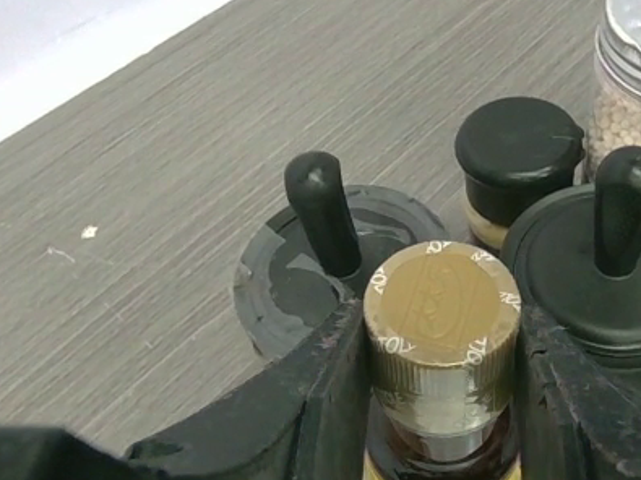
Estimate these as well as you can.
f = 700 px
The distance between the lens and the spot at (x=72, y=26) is 46.6 centimeters.
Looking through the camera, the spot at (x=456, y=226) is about 33.3 centimeters away.
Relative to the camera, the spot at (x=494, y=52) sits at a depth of 40.7 centimeters.
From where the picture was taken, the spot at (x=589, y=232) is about 18.0 centimeters away.
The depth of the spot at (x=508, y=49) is 40.7 centimeters.
